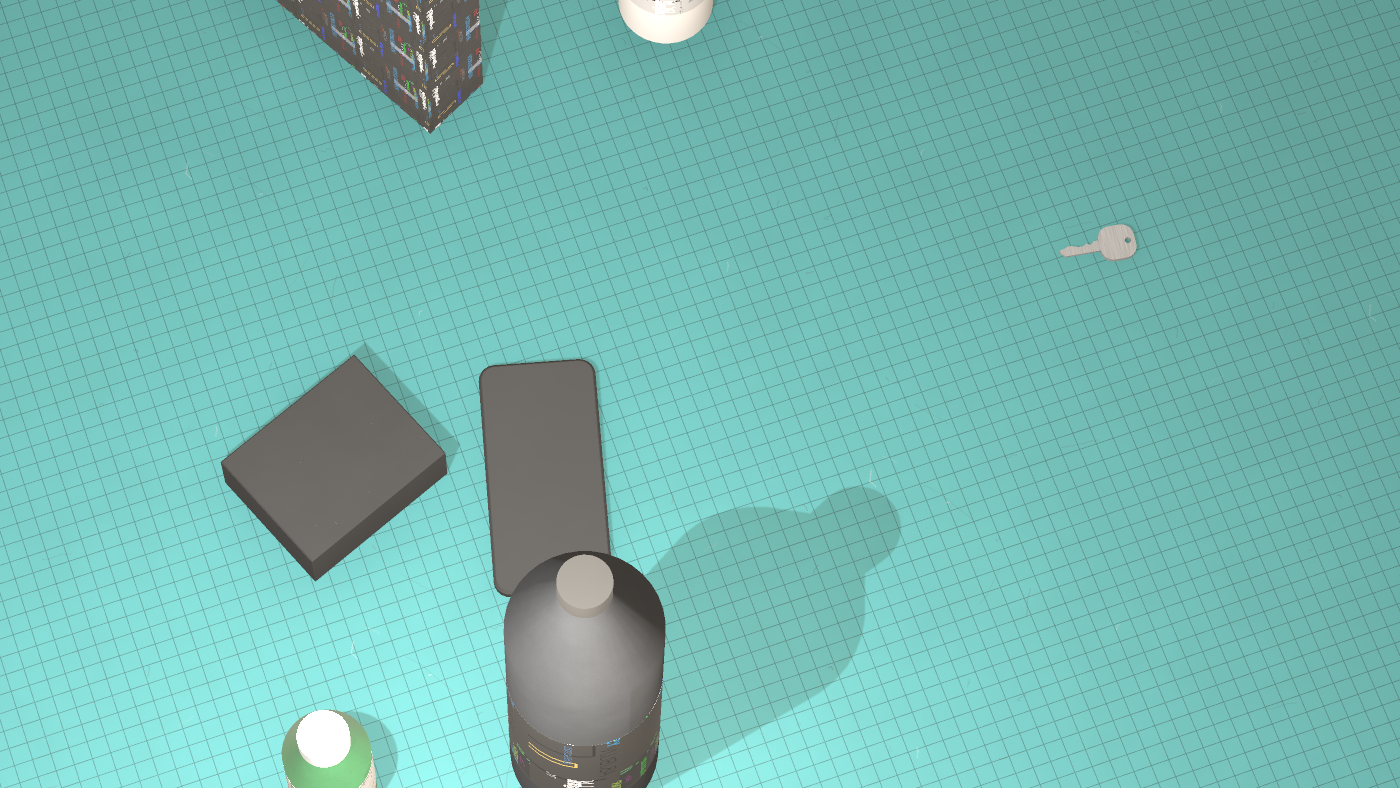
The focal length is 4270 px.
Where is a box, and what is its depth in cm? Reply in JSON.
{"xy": [334, 467], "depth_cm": 255.1}
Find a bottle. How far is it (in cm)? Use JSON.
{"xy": [584, 674], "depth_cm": 228.4}
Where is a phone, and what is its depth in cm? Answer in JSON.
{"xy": [542, 465], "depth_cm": 258.7}
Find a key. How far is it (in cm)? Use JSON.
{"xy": [1108, 244], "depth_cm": 265.5}
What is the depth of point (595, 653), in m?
2.275
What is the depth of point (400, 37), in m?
2.574
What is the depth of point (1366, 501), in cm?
260.1
